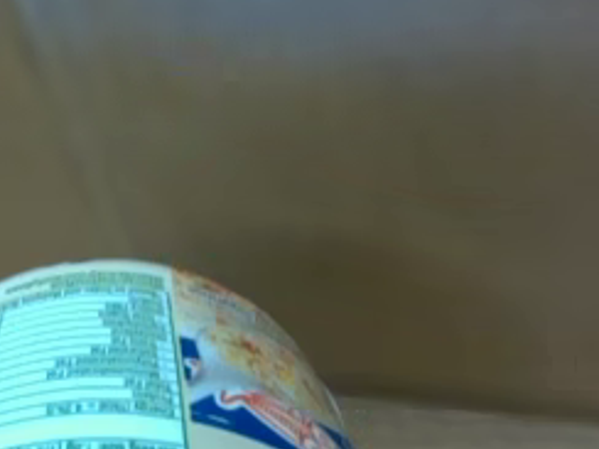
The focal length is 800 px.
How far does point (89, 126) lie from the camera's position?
18.4 centimetres

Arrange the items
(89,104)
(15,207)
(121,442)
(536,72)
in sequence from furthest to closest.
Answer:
1. (15,207)
2. (89,104)
3. (536,72)
4. (121,442)

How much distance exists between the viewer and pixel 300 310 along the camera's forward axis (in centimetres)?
21.9

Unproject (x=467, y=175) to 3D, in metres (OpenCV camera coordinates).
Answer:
(0.033, -0.010, 0.174)

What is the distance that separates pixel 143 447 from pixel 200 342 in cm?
2.0

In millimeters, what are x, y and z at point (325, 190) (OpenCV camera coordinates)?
(5, -7, 185)

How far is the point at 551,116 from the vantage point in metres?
0.160

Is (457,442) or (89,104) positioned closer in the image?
(89,104)

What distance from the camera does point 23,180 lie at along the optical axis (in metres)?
0.203

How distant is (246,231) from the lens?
200 mm

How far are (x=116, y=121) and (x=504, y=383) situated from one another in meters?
0.123

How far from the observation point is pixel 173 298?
0.095 metres

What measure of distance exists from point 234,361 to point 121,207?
0.409 ft

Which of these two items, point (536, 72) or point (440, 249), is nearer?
point (536, 72)

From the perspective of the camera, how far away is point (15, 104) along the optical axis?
7.22 inches

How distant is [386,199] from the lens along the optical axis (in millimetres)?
183

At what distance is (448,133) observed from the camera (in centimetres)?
16.8

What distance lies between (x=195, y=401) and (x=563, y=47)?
0.102 metres

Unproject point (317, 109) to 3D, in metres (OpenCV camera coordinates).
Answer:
(0.003, -0.023, 0.169)

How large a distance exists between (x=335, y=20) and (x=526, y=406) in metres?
0.127

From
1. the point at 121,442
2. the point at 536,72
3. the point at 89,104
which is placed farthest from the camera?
the point at 89,104

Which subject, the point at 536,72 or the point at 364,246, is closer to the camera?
the point at 536,72

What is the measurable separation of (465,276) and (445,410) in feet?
0.182
